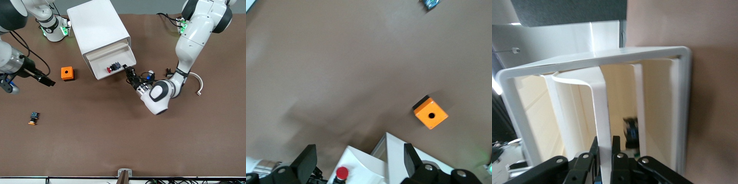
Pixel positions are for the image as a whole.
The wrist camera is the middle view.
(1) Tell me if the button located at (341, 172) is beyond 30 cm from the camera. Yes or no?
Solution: yes
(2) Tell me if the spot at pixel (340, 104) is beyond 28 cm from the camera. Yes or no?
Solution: yes
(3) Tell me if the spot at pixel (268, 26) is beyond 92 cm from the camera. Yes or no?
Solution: no
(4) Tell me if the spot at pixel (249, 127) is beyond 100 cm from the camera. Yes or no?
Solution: no
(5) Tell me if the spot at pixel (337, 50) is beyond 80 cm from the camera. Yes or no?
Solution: no
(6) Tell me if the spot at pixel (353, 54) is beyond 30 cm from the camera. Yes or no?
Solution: yes
